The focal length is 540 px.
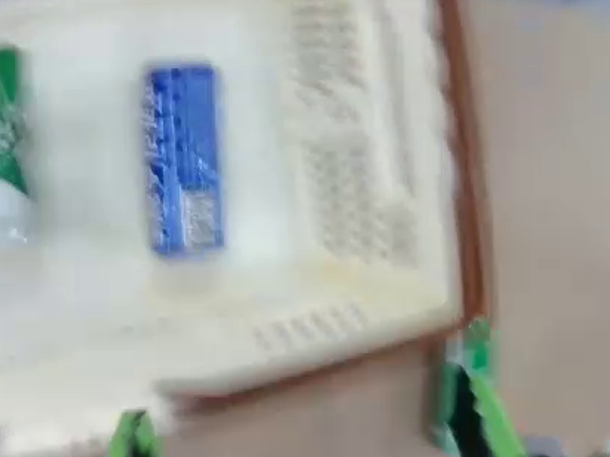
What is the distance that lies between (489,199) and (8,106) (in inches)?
16.99

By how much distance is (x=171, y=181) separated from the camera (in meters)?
0.359

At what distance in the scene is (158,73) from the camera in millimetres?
355

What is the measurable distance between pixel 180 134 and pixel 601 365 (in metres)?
0.596

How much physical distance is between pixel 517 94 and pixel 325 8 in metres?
0.295

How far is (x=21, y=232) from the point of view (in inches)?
12.07

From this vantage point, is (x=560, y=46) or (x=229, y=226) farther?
(x=560, y=46)

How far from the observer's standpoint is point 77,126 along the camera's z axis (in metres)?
0.358

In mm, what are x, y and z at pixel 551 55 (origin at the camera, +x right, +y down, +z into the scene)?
(282, -199, 550)

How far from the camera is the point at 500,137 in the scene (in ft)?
1.706

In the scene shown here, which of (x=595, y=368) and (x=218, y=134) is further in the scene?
(x=595, y=368)

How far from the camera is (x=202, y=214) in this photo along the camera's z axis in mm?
368

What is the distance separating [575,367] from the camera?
1.954 ft

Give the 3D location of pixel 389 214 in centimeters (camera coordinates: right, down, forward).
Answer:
(4.8, -0.8, 30.1)

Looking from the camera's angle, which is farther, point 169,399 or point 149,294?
point 149,294

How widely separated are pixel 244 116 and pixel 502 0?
32.4 centimetres

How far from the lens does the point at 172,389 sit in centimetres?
20.3

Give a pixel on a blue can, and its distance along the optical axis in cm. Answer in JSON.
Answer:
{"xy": [181, 158], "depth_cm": 36.1}
